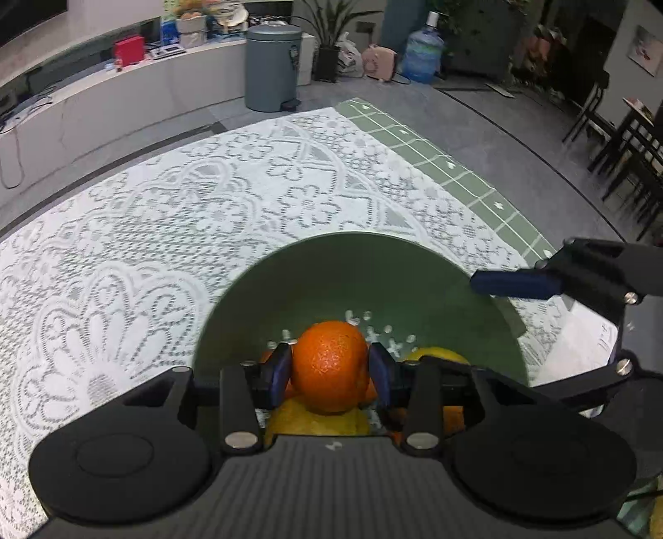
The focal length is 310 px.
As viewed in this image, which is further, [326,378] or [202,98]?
[202,98]

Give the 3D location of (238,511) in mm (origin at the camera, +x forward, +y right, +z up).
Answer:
(38, -16, -39)

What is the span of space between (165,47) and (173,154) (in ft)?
4.064

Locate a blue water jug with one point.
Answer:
(422, 49)

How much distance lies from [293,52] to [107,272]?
124.2cm

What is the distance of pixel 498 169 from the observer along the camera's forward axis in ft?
4.249

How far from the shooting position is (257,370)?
11.2cm

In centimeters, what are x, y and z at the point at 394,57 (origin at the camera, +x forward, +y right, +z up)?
(158.3, 39.2, 140.1)

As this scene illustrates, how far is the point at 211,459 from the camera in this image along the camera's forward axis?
51mm

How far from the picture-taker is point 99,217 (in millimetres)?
279

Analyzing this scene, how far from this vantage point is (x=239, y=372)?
99 mm

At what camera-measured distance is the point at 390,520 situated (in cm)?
3.8

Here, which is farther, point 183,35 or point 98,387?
point 183,35

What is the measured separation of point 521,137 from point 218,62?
189.8 cm

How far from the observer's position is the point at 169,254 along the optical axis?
0.873 ft

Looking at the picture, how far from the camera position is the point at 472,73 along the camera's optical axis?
2.203 m

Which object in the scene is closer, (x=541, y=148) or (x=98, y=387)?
(x=98, y=387)

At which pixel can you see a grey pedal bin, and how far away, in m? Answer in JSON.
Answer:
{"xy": [273, 66], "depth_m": 1.074}

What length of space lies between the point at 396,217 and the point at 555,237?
1.164m
